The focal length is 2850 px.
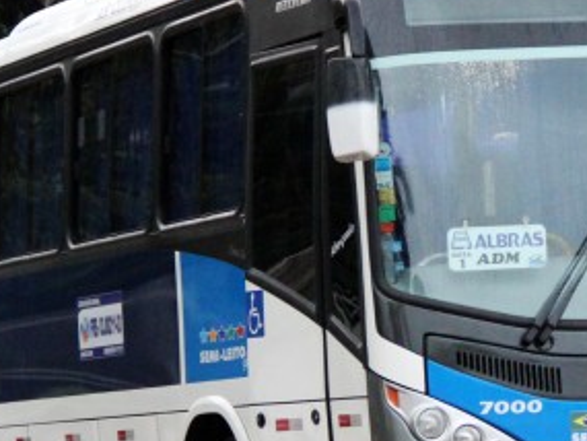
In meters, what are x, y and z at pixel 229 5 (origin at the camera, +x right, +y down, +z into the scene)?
(-0.31, -1.04, 13.84)

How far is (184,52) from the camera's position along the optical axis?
14518 millimetres

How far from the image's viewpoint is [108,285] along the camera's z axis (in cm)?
1524

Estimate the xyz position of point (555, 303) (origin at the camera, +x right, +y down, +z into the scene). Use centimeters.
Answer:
(110, 35, 1193)

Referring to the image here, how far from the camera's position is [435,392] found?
39.1 ft

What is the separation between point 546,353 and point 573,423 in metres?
0.31

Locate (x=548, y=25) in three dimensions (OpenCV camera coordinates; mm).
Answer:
(1116, -851, 12452)

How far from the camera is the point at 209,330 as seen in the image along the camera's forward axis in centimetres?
1395

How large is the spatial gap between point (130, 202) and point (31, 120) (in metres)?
1.78

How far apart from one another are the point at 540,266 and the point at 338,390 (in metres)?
1.09

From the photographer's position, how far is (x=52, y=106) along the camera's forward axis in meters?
16.2

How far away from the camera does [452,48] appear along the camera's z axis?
12328 mm

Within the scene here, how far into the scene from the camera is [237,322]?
44.5 ft

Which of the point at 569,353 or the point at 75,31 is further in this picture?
the point at 75,31

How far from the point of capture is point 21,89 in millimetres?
16731

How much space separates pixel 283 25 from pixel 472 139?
1.38 m

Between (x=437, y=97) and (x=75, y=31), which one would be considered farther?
(x=75, y=31)

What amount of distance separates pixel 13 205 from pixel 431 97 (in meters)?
4.99

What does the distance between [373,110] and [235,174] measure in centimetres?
186

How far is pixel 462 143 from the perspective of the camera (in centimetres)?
1220

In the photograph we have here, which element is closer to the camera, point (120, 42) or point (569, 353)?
point (569, 353)
